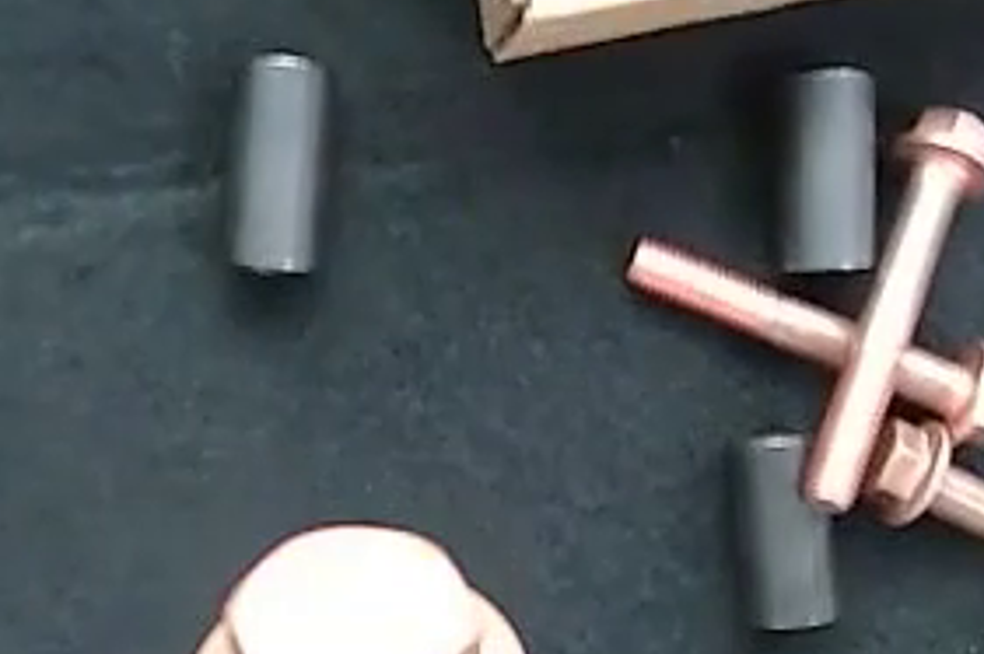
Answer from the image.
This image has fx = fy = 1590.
Input: How much does the lone sleeve measure along its longest side? Round it. Say it as you would aloud.
Output: Four centimetres.
Input: Depth estimate for the lone sleeve, please. Round it. Say it as you would aloud.
Output: Twenty-seven centimetres.
